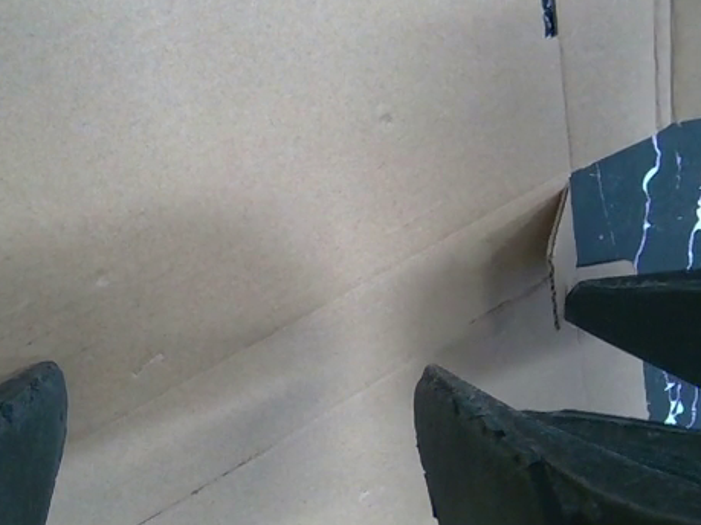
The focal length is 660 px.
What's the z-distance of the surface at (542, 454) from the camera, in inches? Roughly 3.8 inches
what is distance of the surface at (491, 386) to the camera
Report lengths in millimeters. Roughly 220 millimeters
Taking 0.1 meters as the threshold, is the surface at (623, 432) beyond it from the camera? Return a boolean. True
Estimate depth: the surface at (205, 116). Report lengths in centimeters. Roughly 14.4 centimeters
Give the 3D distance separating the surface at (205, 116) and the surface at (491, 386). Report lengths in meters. Roughly 0.130 meters
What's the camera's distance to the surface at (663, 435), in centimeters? Roughly 14.8 centimeters
